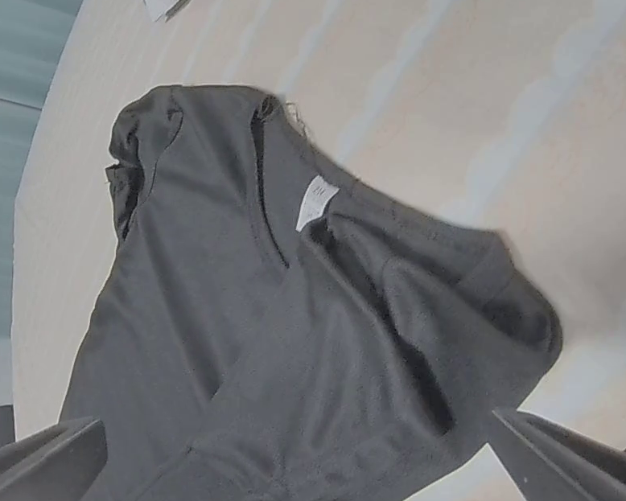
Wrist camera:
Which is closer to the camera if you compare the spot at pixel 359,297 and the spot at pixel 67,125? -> spot at pixel 359,297
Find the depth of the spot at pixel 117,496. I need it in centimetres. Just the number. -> 36.9
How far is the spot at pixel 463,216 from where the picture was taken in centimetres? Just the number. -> 16.3
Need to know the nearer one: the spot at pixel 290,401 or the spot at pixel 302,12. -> spot at pixel 290,401
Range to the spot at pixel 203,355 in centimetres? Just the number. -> 28.0
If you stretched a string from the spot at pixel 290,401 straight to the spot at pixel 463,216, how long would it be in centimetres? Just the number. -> 12.0
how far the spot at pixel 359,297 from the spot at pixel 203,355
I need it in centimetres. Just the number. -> 14.9
